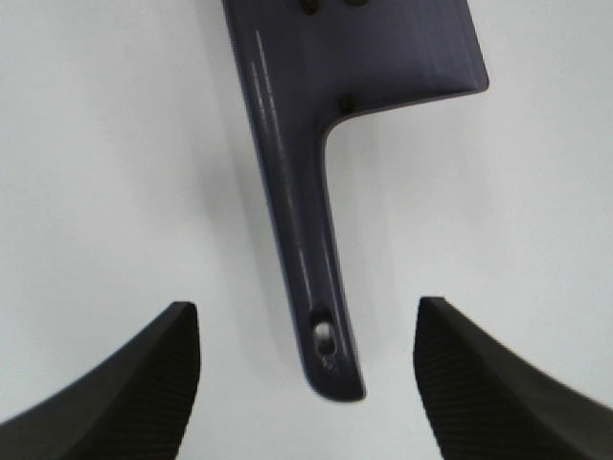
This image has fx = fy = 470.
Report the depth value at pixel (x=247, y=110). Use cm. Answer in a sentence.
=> The depth of pixel (x=247, y=110) is 23.4 cm.
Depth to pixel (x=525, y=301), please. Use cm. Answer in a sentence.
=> The z-distance from the camera to pixel (x=525, y=301) is 27.9 cm.
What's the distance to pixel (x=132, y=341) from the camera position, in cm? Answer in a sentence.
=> In this image, the depth of pixel (x=132, y=341) is roughly 9.5 cm.
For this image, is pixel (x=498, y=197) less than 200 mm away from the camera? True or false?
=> False.
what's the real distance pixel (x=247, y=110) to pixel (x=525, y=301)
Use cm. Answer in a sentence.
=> The direct distance between pixel (x=247, y=110) and pixel (x=525, y=301) works out to 19.3 cm.
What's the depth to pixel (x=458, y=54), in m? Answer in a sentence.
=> The camera sees pixel (x=458, y=54) at a depth of 0.240 m.
